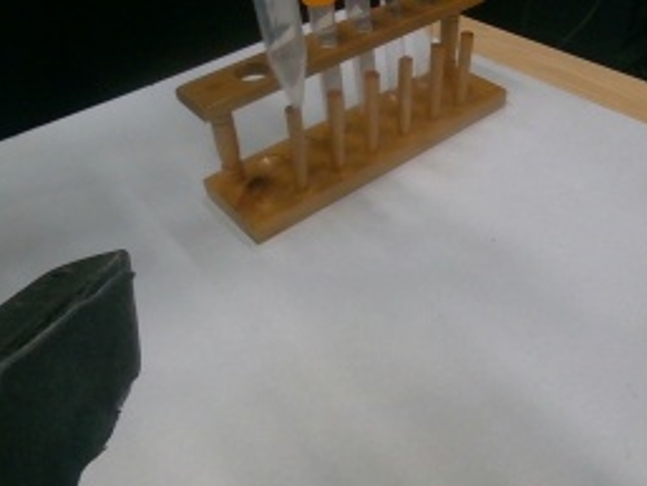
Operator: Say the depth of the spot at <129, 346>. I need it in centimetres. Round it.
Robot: 9 cm
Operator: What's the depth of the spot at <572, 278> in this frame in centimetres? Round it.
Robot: 31 cm
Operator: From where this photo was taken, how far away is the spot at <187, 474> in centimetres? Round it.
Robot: 25 cm
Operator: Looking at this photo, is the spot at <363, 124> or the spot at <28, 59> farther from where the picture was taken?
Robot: the spot at <28, 59>
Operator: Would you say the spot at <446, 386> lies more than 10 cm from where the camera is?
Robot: yes
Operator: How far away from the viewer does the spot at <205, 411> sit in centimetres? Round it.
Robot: 27 cm
